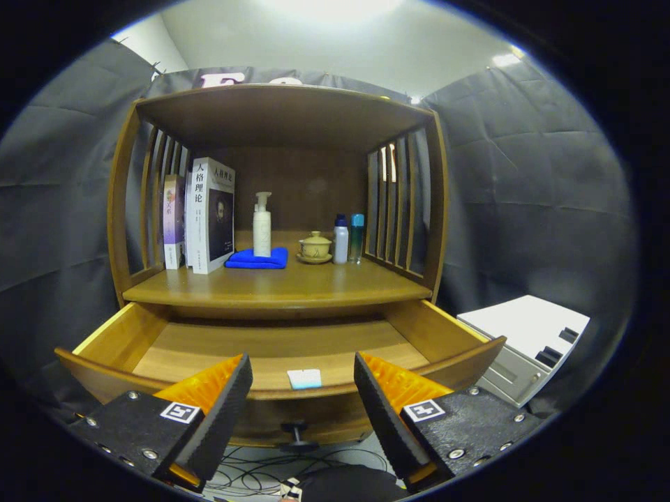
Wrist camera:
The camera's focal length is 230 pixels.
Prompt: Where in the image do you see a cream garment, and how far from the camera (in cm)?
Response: I can't find the cream garment in this picture.

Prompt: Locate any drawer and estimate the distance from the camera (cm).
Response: (266,341), 35.4 centimeters

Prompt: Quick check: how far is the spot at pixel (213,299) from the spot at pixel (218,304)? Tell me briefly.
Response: I'd say 1.5 centimeters.

